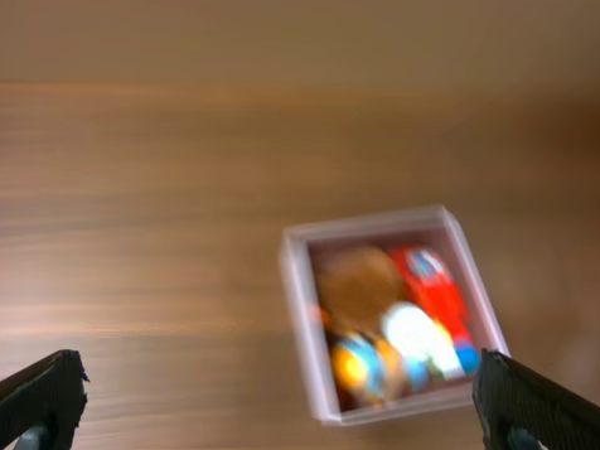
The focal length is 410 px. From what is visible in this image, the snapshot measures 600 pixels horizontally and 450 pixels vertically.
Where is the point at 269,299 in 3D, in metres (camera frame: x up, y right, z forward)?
(-0.092, -0.039, 0.504)

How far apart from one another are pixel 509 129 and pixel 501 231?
196 mm

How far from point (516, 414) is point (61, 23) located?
0.645m

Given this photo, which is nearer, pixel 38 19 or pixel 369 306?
pixel 369 306

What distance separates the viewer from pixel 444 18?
1.893 ft

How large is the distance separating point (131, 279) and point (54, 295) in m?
0.090

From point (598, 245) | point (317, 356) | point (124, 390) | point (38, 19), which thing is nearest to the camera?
point (317, 356)

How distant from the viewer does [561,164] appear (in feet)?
2.163

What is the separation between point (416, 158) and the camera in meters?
0.628

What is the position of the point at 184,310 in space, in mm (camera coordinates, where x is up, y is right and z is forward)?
(-103, -138, 484)

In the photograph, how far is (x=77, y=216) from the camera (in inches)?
20.41

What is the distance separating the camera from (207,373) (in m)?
0.458

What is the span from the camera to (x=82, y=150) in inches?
22.11

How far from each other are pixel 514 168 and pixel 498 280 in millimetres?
196

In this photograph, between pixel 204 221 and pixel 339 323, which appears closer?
pixel 339 323

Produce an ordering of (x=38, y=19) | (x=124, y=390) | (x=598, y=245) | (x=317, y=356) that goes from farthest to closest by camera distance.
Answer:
(x=598, y=245) > (x=38, y=19) > (x=124, y=390) > (x=317, y=356)

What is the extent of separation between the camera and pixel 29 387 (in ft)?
0.239

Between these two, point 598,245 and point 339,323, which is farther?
point 598,245

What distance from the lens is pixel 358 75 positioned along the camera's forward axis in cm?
65.5

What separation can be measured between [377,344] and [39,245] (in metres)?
0.424

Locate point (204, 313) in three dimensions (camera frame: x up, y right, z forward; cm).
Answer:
(-10.6, -11.4, 48.6)

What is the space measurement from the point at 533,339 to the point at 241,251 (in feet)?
1.270

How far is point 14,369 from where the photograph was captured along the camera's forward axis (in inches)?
16.97
